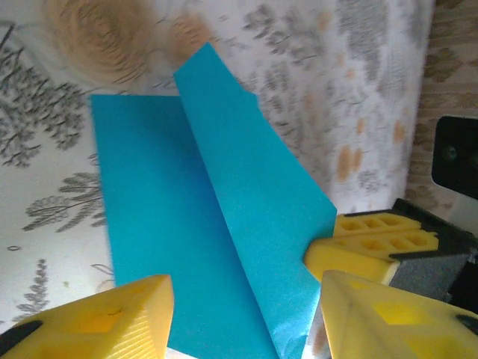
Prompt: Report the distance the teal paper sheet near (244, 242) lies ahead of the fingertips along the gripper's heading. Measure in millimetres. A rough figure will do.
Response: Approx. 39 mm

